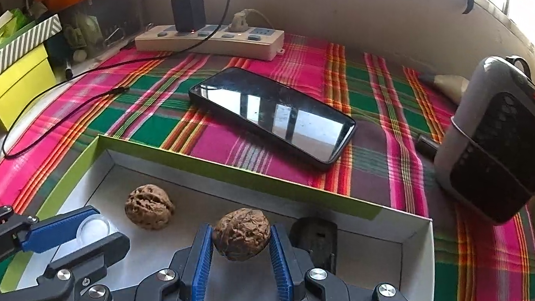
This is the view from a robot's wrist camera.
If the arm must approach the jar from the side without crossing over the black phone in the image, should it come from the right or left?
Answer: Left
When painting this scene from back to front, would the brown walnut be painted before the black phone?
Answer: No
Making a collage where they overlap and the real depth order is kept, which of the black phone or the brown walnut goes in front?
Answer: The brown walnut
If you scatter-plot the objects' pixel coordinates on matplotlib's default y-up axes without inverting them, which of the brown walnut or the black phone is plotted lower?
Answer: The black phone
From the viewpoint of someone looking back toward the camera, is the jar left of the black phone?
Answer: No
